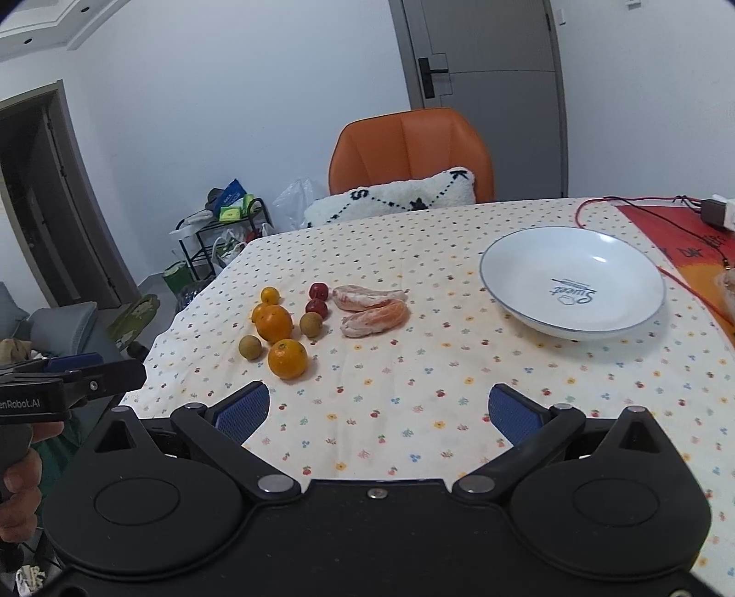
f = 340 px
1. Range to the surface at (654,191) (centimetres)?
89.4
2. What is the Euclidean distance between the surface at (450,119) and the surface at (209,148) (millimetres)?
1686
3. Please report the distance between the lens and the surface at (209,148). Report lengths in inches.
73.4
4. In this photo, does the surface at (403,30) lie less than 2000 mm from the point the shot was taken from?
Yes.
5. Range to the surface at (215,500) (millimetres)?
47
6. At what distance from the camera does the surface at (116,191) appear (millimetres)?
2063
